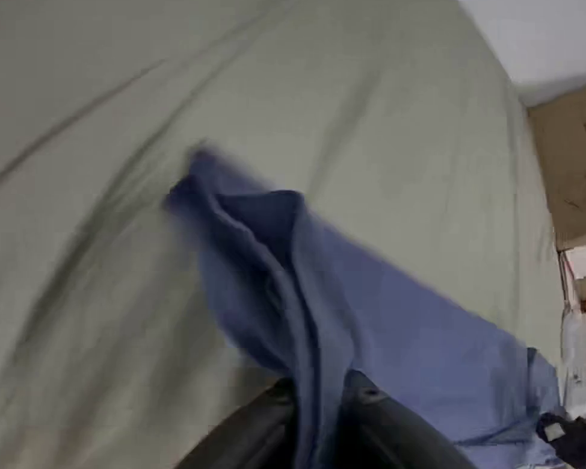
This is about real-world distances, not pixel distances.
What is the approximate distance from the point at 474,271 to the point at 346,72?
0.857ft

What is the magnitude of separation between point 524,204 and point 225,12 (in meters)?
0.657

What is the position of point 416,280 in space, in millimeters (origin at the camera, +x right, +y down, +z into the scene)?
(103, 39, 272)

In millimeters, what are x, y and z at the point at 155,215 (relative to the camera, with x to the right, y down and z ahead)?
(-68, -9, 161)

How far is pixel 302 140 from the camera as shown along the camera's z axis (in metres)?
0.238

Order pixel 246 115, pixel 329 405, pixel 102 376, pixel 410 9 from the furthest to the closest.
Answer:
1. pixel 410 9
2. pixel 246 115
3. pixel 102 376
4. pixel 329 405

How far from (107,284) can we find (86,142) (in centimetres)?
7.0

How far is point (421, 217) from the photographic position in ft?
1.019

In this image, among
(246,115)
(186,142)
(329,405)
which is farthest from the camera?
(246,115)

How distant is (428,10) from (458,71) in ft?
0.526

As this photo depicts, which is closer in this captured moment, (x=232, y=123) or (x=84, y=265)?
(x=84, y=265)

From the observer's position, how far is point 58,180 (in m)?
0.136

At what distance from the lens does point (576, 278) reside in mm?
873

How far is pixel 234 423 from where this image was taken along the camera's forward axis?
3.09 inches

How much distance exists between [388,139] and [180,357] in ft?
0.860

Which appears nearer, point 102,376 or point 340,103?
point 102,376

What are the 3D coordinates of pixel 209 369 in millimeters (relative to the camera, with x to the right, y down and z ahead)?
(-42, 66, 158)

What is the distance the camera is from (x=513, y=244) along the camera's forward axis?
0.477 metres

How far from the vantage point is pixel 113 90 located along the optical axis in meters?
0.161

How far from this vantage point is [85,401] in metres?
0.119

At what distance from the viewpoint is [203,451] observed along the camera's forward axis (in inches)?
2.64

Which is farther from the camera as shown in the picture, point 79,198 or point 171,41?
point 171,41

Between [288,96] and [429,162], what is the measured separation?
19.1 centimetres
